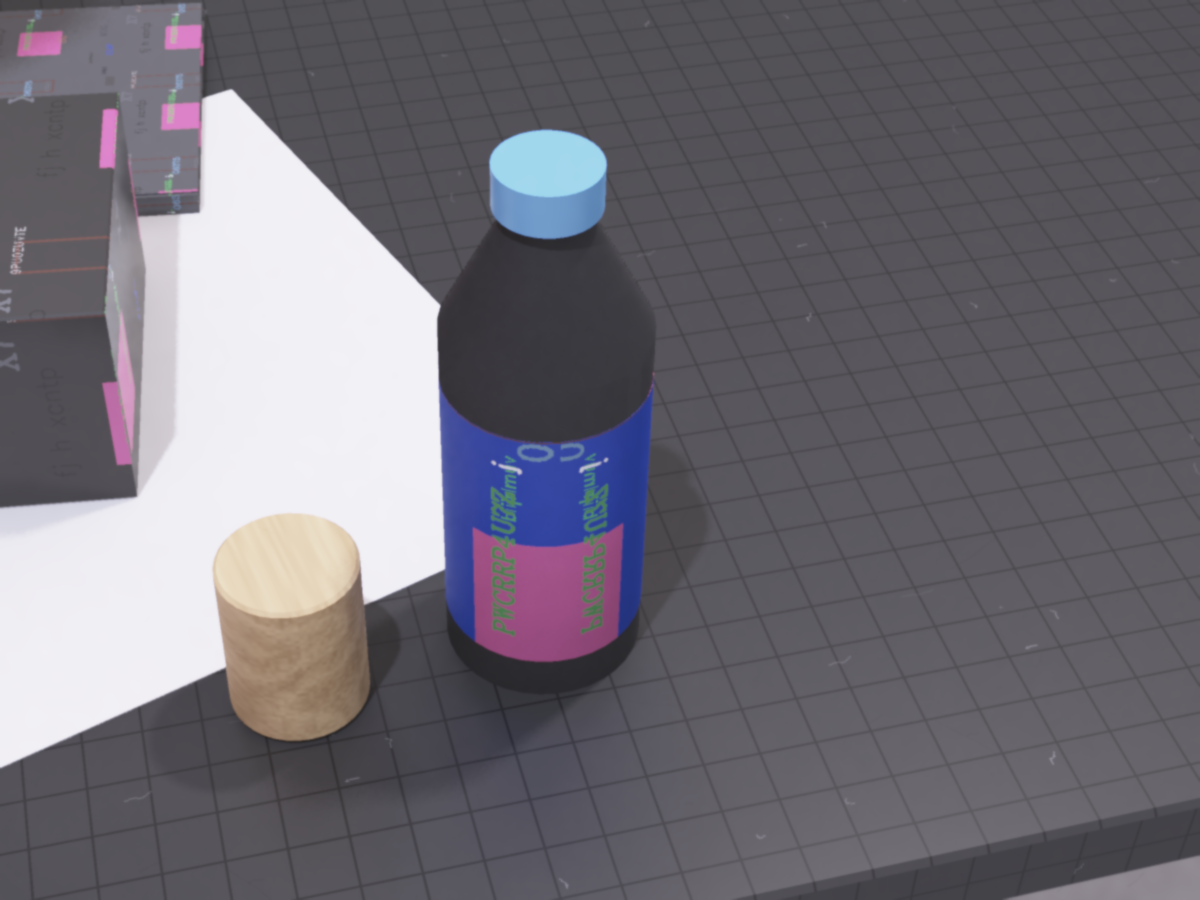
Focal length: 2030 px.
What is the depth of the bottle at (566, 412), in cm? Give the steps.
Real size: about 5.9 cm
Opposite edges: (439, 412), (651, 412)
Apparent size = 651 - 439 = 212 px
Distance from the camera = focal length * real size / apparent size = 2030 * 5.9 / 212 = 56.5 cm
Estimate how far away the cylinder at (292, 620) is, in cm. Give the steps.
Real size: about 6.7 cm
Opposite edges: (279, 514), (307, 738)
Apparent size = sqrt((307 - 279)^2 + (738 - 514)^2) = 226 px
Distance from the camera = focal length * real size / apparent size = 2030 * 6.7 / 226 = 60.2 cm
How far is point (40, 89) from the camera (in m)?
0.839
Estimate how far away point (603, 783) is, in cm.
59.4
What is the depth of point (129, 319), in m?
0.693
